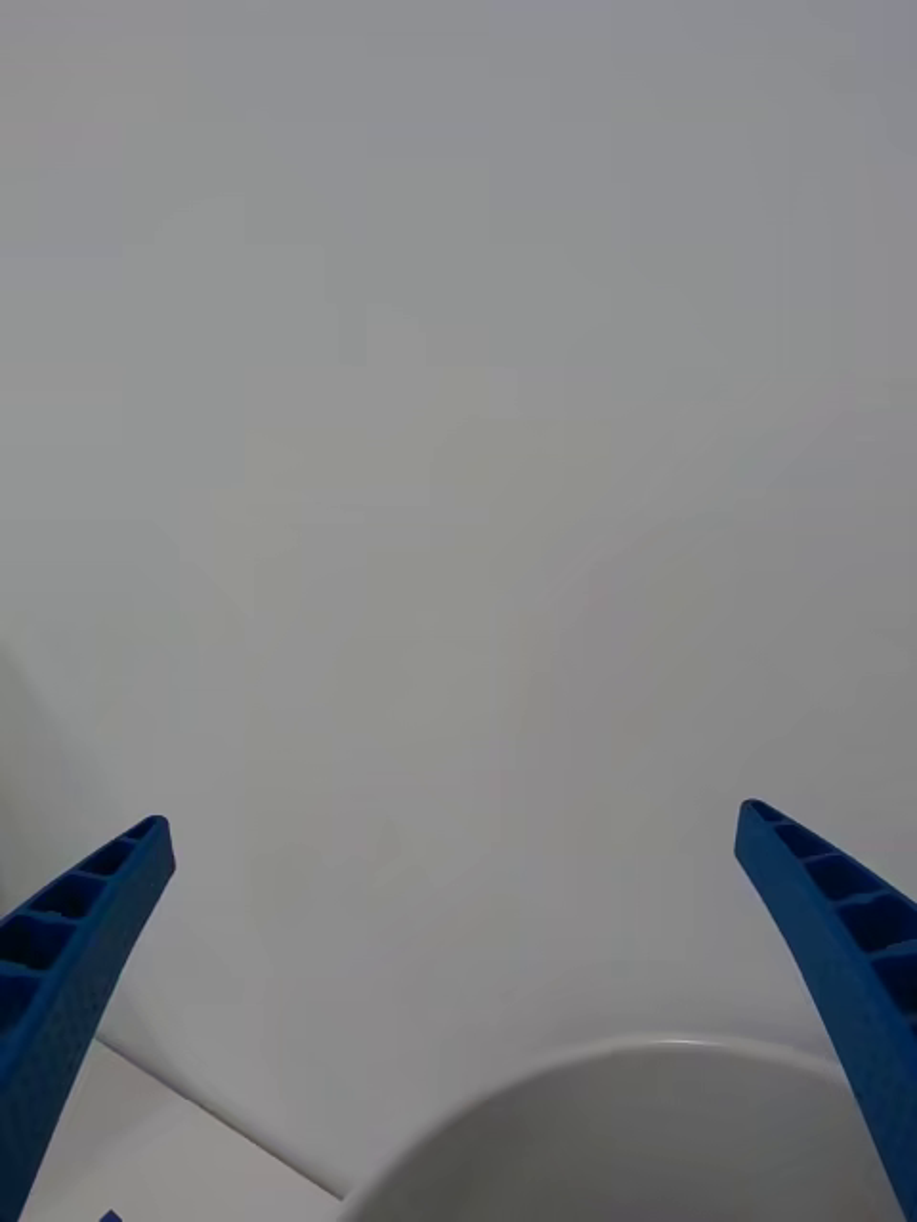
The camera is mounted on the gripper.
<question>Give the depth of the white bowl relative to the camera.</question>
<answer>9.6 inches</answer>
